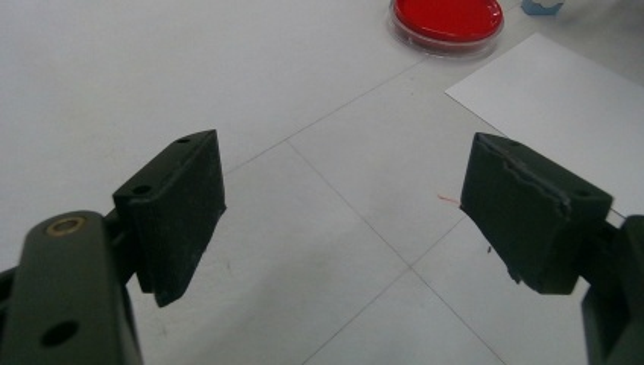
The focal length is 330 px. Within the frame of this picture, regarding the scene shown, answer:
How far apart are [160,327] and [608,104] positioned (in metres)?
0.272

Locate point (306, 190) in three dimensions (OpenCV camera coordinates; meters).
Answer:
(-0.008, 0.004, 0.163)

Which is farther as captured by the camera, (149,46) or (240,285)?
(149,46)

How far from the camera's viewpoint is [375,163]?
0.174 meters

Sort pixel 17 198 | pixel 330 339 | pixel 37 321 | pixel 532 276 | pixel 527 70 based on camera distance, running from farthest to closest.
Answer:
pixel 527 70 > pixel 17 198 > pixel 330 339 > pixel 532 276 > pixel 37 321

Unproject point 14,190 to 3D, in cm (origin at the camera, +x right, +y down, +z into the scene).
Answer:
(-14.8, 0.4, 15.8)

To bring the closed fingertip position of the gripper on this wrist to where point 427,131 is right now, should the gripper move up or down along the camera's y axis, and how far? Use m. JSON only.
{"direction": "up", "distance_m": 0.024}

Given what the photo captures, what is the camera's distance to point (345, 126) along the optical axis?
0.188 metres

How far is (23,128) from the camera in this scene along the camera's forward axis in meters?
0.180

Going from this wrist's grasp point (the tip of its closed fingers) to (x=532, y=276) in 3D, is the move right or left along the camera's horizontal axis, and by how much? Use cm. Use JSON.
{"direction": "right", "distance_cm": 3.9}

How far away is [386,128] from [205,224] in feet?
0.406

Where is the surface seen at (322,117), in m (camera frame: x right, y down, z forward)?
(0.000, -0.038, 0.191)

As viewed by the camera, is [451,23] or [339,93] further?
[451,23]

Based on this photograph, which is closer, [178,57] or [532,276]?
[532,276]

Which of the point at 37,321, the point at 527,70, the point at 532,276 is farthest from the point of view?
the point at 527,70

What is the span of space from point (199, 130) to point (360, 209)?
3.92 inches

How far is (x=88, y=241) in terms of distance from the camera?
2.49 inches

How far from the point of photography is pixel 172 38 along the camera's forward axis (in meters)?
0.230

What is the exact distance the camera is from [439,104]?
20.0cm

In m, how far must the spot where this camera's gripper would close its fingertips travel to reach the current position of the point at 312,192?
0.057

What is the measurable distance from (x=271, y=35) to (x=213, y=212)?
0.176 metres

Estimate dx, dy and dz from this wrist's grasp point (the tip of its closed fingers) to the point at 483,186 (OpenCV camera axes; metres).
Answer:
(0.036, 0.006, -0.024)

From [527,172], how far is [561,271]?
0.020 meters

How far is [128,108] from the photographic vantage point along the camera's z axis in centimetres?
19.1

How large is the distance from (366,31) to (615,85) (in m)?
0.167

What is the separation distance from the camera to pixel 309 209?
0.517 feet

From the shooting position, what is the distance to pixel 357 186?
6.51 inches
